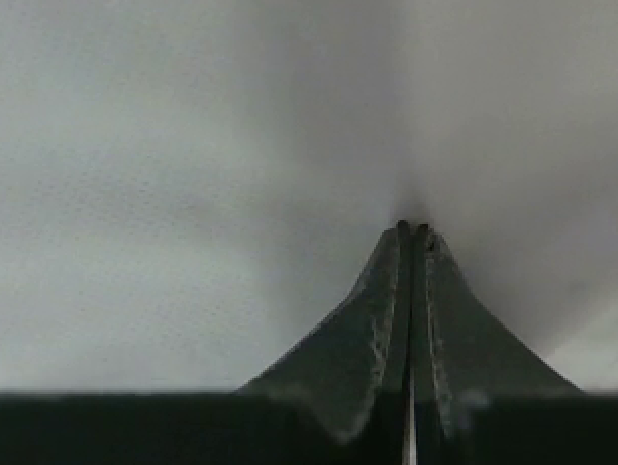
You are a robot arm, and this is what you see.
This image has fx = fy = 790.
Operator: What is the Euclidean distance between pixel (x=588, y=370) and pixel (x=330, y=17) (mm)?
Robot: 87
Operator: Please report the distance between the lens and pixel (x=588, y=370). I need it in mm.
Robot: 157
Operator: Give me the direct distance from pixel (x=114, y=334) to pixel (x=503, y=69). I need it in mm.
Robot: 86
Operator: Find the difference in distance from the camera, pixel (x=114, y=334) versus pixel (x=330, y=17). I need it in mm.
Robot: 21
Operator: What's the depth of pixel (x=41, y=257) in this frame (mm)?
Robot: 146
